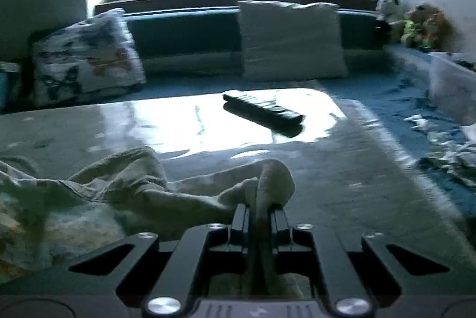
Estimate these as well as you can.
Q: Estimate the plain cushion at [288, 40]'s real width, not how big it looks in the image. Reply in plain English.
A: 0.58 m wide.
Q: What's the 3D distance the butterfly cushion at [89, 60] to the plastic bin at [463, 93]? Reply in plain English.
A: Somewhere around 1.80 m.
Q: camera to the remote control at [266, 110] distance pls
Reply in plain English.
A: That's 0.51 m.
